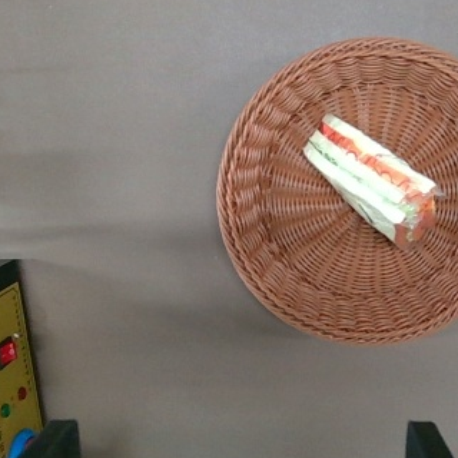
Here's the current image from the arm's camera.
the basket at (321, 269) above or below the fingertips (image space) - above
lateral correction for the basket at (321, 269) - right
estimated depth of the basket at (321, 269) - 589mm
